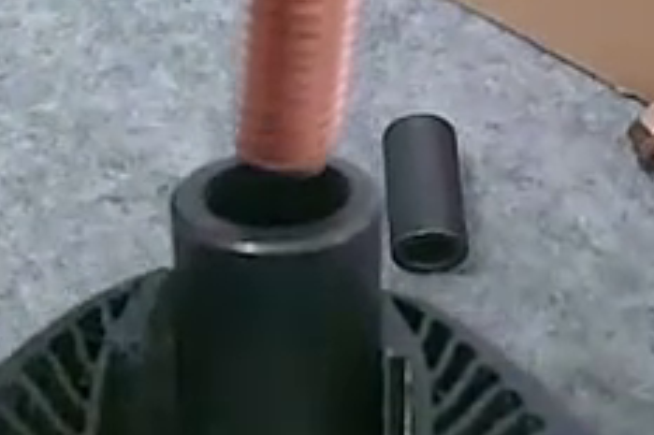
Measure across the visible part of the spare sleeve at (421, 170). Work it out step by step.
True span ≈ 3.8 cm
Edges: (415, 113), (433, 272)
Span in pixels = sqrt((433 - 415)^2 + (272 - 113)^2) = 160 px
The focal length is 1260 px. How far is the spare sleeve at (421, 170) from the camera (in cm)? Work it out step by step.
Depth = focal length * true span / span in pixels = 1260 * 3.8 / 160 = 29.9 cm
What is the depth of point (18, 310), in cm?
26.9
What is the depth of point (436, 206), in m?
0.284
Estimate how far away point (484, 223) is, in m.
0.304
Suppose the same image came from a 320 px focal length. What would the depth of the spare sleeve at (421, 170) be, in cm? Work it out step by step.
Depth = focal length * true span / span in pixels = 320 * 3.8 / 160 = 7.6 cm
